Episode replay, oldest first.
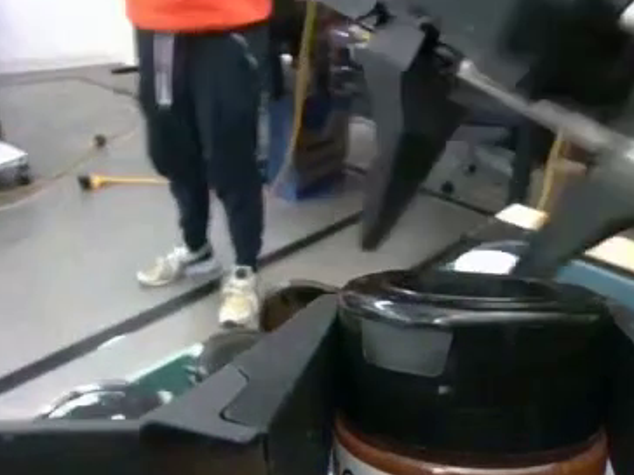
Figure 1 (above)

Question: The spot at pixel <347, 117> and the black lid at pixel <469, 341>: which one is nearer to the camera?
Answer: The black lid at pixel <469, 341>

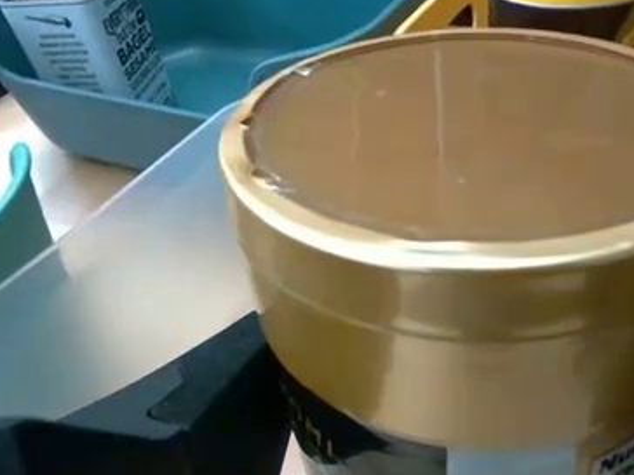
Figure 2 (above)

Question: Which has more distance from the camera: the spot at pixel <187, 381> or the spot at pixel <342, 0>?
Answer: The spot at pixel <342, 0>

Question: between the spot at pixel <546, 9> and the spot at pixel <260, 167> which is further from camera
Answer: The spot at pixel <546, 9>

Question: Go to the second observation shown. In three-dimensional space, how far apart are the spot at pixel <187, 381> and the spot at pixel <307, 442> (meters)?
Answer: 0.02 meters

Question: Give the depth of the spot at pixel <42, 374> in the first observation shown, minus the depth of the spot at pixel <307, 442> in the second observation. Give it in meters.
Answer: 1.60 meters

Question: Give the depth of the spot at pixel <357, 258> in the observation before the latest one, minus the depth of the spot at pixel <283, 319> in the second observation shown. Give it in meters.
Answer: 2.22 meters

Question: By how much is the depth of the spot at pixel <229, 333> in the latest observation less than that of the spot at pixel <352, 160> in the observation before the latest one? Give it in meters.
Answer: 3.21 meters

